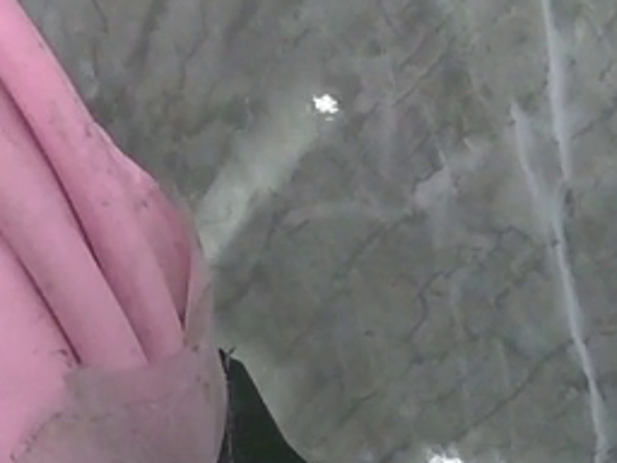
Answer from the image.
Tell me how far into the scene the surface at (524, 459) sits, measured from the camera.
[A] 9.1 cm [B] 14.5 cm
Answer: B
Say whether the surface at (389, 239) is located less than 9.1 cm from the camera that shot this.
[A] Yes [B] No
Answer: B
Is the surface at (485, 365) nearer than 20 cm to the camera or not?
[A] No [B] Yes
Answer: B
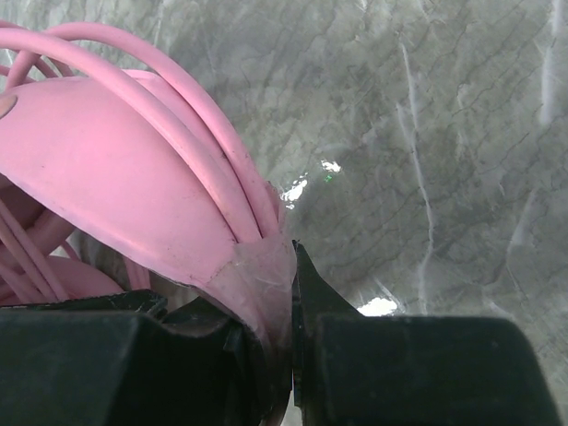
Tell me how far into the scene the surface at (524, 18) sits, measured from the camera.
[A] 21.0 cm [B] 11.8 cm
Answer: B
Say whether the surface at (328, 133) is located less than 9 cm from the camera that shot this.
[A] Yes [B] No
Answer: B
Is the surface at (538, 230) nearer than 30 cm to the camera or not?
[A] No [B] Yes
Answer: B
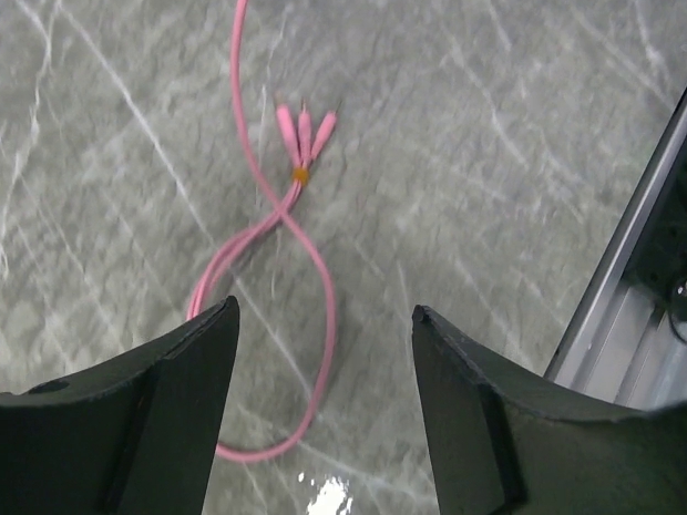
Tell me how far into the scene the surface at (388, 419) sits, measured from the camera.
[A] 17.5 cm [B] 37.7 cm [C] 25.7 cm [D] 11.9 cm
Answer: C
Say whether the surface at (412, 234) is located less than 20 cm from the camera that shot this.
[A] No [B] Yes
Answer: A
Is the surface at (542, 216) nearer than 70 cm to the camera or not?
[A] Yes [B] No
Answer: A
